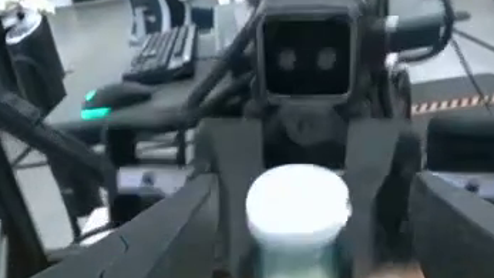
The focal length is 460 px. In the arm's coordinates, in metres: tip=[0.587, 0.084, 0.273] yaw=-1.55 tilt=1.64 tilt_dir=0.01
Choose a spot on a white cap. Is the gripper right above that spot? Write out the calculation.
White cap: pixel (298, 200)
Going straight down, the gripper lands at: (323, 227)
Gap right in the image ≈ -0.006 m
Gap up in the image ≈ 0.009 m
Image right, in the arm's axes = (cos(yaw), sin(yaw)) = (cos(-1.55), sin(-1.55)) = (0.021, -1.000)
Image up, in the arm's axes = (-sin(yaw), cos(yaw)) = (1.000, 0.021)
Move = gap right × image right + gap up × image up = -0.006 × (0.021, -1.000) + 0.009 × (1.000, 0.021) = (0.009, 0.006) m
Goal = tip + move = (0.587, 0.084) + (0.009, 0.006) = (0.596, 0.090) m
Length of the move = √(0.009² + 0.006²) = 0.011 m
Lined up (within 0.02 m)? 0.011 < 0.02, so yes
